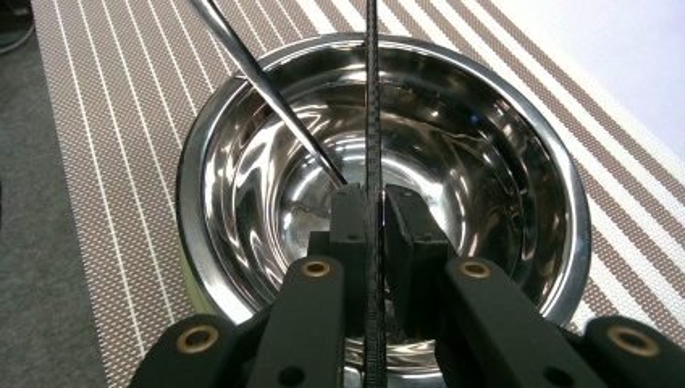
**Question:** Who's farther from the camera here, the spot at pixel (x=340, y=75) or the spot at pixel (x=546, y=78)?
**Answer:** The spot at pixel (x=546, y=78).

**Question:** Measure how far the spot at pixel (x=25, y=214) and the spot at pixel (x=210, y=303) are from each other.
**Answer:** 1022 mm.

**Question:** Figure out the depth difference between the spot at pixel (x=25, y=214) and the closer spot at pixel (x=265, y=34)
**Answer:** 604 mm.

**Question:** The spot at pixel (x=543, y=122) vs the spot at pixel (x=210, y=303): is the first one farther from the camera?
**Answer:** Yes.

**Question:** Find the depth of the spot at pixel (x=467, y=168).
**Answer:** 160 mm.

